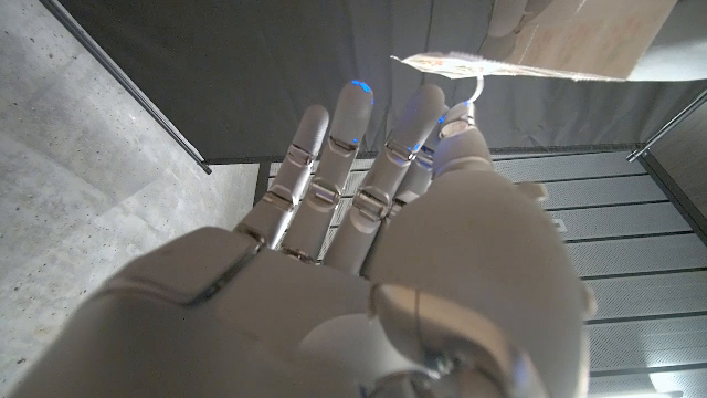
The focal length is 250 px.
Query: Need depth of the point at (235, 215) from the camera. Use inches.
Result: 53.9 inches
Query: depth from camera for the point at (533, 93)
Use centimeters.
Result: 69.4 centimeters
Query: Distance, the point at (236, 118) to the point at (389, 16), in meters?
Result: 0.503 meters
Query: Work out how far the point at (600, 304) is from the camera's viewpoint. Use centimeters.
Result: 131.3 centimeters
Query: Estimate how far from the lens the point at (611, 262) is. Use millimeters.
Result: 1431 millimeters
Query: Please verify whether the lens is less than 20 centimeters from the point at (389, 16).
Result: No
